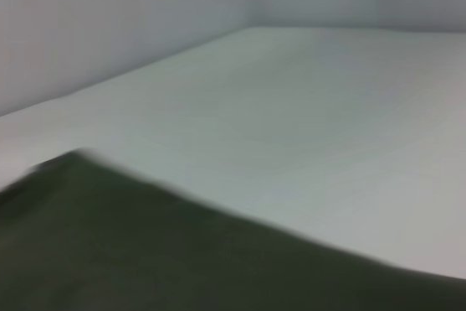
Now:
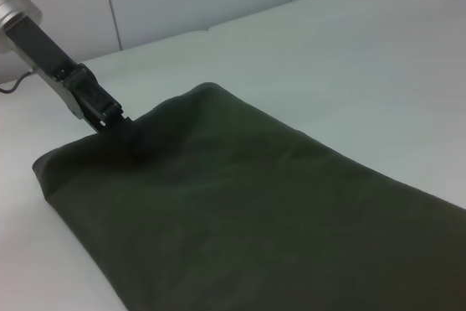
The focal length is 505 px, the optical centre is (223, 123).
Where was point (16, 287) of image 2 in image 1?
out of view
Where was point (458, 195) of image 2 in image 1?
[290, 219]
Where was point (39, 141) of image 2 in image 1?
out of view
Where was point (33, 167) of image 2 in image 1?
out of view
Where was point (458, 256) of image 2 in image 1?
[288, 268]
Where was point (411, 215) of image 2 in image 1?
[253, 241]
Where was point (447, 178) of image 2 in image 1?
[283, 207]
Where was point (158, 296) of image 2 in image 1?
out of view
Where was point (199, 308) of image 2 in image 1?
out of view
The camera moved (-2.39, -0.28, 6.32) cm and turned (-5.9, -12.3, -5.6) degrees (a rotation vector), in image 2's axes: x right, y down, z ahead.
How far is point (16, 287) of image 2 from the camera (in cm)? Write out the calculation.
Match in image 1: out of view, so can't triangulate
Depth by eye: about 36.7 cm
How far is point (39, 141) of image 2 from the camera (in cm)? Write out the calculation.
Match in image 1: out of view, so can't triangulate
Depth by eye: about 59.6 cm
